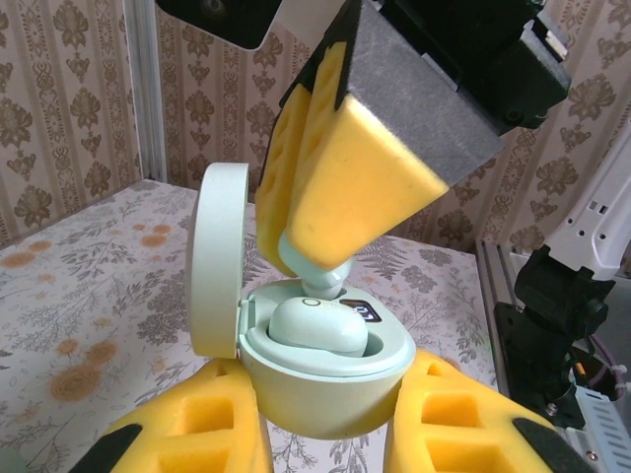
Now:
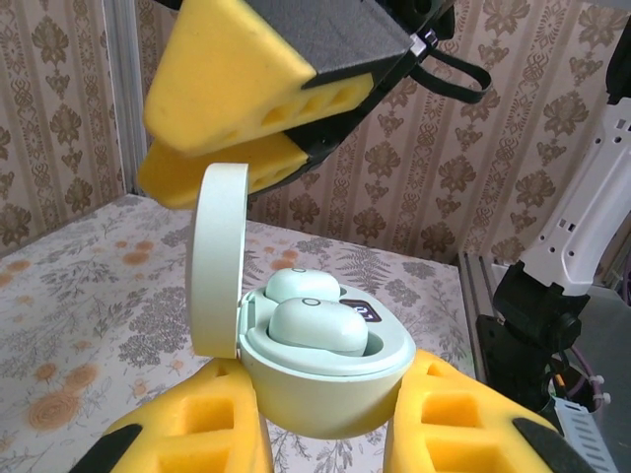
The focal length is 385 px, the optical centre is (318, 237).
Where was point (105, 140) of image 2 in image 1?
[123, 125]
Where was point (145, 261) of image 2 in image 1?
[162, 244]
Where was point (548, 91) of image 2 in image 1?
[574, 74]
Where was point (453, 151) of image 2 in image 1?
hidden
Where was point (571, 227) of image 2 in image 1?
[602, 209]
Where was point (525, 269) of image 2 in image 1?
[550, 253]
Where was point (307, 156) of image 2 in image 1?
moved
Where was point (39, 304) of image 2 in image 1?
[61, 283]
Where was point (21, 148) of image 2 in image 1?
[42, 130]
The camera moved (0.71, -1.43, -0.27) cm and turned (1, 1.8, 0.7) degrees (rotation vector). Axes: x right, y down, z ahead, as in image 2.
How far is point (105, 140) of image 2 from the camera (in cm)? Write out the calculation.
Same point in image 1: (123, 125)
Lens distortion: small
With the camera's turn undone = (123, 125) rotated by (-1, -1.8, -0.7) degrees = (107, 133)
Parallax in y = 133 - 140 = -7 px, too small to triangulate
Depth ≈ 78.3 cm
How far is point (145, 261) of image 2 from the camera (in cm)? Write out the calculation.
Same point in image 1: (162, 244)
Lens distortion: small
With the camera's turn undone = (162, 244) rotated by (-1, -1.8, -0.7) degrees = (148, 253)
Parallax in y = 253 - 261 = -8 px, too small to triangulate
Depth ≈ 61.7 cm
